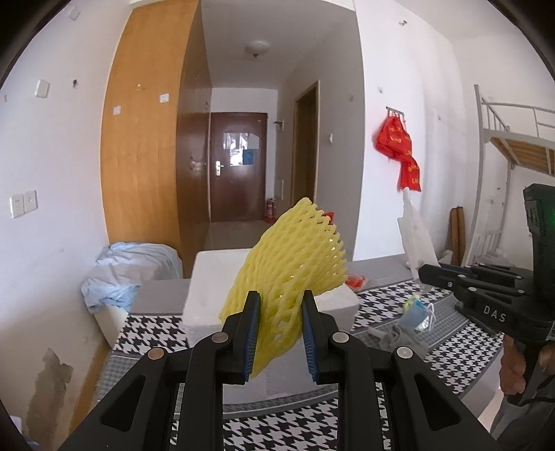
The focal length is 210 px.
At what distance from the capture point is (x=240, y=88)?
3.12m

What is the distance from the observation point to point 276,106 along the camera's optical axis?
3384 mm

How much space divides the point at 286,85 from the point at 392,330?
3.68 m

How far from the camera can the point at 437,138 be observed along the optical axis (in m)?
1.44

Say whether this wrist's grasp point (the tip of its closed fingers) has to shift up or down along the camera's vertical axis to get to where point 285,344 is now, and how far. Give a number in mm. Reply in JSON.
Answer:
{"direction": "down", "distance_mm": 22}

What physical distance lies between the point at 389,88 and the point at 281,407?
1925 millimetres

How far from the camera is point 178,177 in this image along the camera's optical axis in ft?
4.26

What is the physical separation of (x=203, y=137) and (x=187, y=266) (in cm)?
197.9

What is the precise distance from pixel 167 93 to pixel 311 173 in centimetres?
187.4

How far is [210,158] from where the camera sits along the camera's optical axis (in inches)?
135.23

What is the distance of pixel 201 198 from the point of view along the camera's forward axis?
2603 millimetres

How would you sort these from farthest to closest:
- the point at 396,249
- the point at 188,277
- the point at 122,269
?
the point at 396,249 > the point at 188,277 > the point at 122,269

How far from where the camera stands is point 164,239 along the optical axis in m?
1.31

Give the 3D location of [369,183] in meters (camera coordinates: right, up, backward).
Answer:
(0.664, 0.428, -1.424)

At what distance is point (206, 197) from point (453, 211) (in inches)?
135.86

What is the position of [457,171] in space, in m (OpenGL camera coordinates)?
(1.946, 0.765, -1.637)

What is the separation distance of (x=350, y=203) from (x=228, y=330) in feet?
5.40

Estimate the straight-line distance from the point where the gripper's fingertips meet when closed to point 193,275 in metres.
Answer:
0.16

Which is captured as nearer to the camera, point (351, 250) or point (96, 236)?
point (96, 236)

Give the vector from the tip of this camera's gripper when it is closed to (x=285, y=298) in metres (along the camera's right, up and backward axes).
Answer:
(0.003, 0.005, 0.021)

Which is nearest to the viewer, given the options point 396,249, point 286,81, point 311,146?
point 396,249

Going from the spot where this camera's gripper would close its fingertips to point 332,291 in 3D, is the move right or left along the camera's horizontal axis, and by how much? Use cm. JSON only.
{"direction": "right", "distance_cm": 6.0}

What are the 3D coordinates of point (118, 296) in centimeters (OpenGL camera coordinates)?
(-82.1, -28.2, -83.5)

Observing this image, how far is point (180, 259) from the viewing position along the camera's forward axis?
135.0cm

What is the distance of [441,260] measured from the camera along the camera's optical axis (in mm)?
1715

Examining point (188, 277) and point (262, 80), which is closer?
point (188, 277)

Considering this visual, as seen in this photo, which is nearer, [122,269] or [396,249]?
[122,269]
